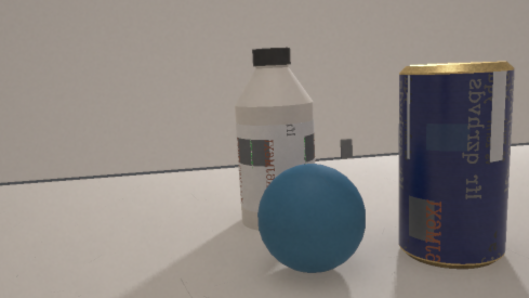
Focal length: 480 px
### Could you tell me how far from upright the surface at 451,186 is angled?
~0 deg.

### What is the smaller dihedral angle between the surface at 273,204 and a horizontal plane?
~63 deg.

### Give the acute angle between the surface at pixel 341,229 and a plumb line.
~3 deg.

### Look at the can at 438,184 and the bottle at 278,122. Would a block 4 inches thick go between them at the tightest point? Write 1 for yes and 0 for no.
0

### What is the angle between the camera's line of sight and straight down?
~80 deg.

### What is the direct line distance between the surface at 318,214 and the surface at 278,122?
~4 inches.

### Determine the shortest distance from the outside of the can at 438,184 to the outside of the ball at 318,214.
~1 inch.

